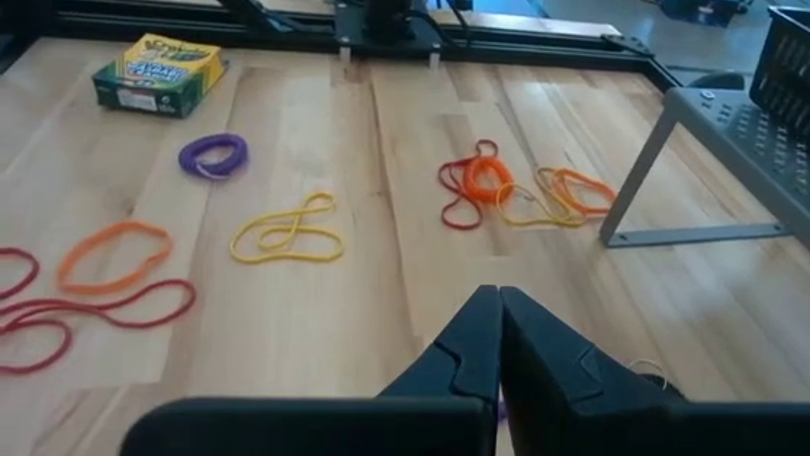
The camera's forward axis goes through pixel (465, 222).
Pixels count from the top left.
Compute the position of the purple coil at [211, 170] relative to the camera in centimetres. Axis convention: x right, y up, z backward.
(-19.7, 4.2, -37.0)
